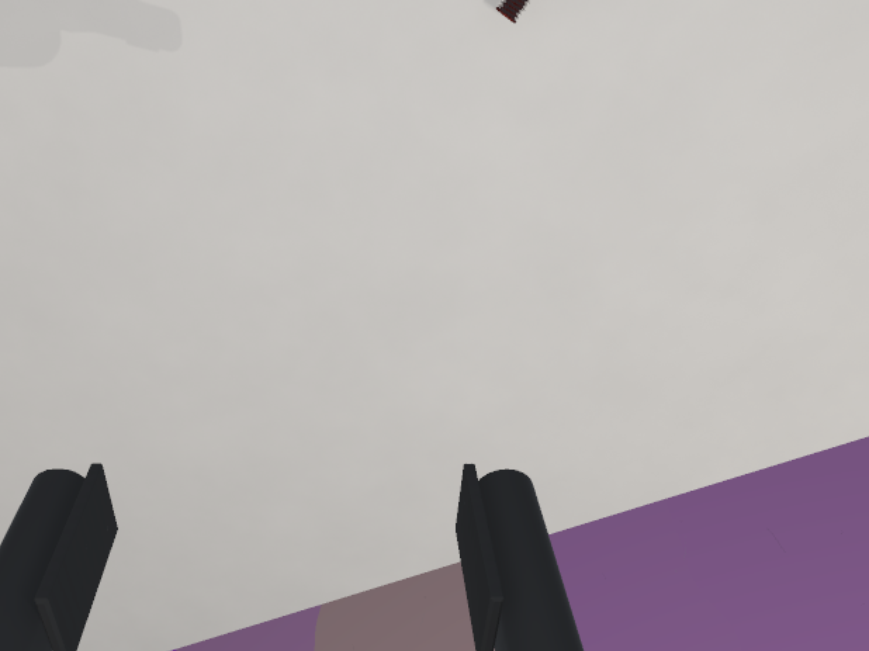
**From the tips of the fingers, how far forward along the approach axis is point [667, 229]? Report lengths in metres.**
I'd say 0.275 metres.

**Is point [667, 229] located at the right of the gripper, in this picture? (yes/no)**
yes

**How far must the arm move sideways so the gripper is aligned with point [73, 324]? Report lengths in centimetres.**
15.8 centimetres left or so.

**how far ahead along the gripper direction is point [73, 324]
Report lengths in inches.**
About 11.2 inches, forward only.

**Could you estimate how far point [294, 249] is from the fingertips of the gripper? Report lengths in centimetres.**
29.5 centimetres in a straight line.

